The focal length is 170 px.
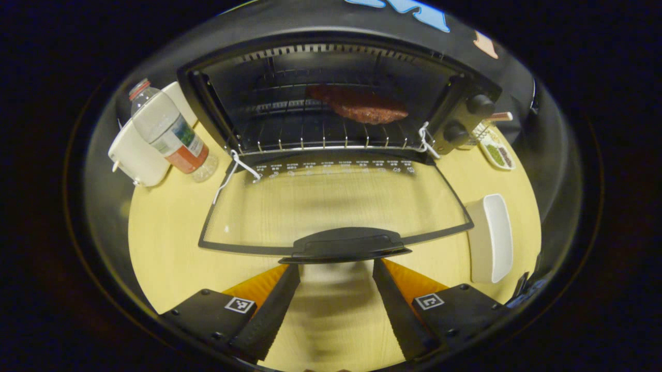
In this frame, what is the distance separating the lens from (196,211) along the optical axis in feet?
0.594

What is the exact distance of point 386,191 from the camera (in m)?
0.197

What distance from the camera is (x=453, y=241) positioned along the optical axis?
6.64 inches

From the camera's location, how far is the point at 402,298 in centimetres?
7.4

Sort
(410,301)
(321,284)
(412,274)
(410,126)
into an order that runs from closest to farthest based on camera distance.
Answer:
(410,301)
(412,274)
(321,284)
(410,126)

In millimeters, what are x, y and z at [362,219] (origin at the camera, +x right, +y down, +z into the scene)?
(34, 37, 180)

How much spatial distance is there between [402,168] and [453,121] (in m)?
0.106

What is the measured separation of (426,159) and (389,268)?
0.177m

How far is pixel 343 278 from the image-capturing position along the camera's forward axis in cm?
15.5

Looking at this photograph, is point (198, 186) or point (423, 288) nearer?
point (423, 288)

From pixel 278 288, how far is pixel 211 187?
194mm

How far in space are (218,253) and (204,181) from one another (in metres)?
0.130

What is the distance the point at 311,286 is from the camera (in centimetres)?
14.9

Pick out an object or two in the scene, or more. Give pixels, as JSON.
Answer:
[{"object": "glass door", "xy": [336, 206]}, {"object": "wire rack", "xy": [320, 135]}, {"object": "small dish", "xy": [497, 154]}, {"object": "electric oven", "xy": [331, 98]}, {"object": "white appliance", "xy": [135, 155]}, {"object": "white tray", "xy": [490, 238]}]

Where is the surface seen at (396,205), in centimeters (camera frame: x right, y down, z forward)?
(7.9, 2.0, 18.8)

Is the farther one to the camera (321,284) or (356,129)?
(356,129)

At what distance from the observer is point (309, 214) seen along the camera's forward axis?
0.182 metres

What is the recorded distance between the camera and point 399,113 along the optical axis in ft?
0.546
